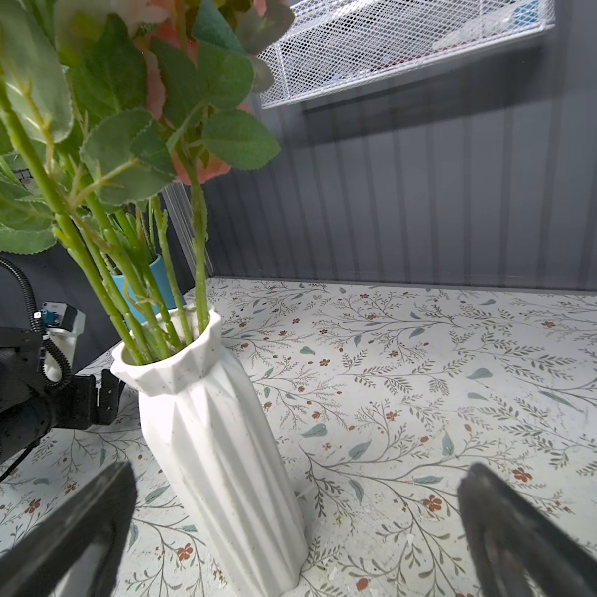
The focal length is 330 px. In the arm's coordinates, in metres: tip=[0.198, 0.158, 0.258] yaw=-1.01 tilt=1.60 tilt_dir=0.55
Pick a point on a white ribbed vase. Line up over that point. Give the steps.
White ribbed vase: pixel (210, 439)
Spot straight below the gripper: below the picture
Error right in the picture ~ -0.069 m
Error up in the picture ~ 0.088 m
Picture right, in the arm's axes = (cos(yaw), sin(yaw)) = (cos(-1.01), sin(-1.01)) = (0.532, -0.847)
Picture up, in the arm's axes = (-sin(yaw), cos(yaw)) = (0.847, 0.532)
Move = error right * picture right + error up * picture up = -0.069 * (0.532, -0.847) + 0.088 * (0.847, 0.532) = (0.038, 0.105) m
Target = tip + move = (0.198, 0.158) + (0.038, 0.105) = (0.236, 0.263) m
Distance to move = sqrt(0.038**2 + 0.105**2) = 0.112 m
Lined up before the move (within 0.02 m)? 0.112 >= 0.02, so no
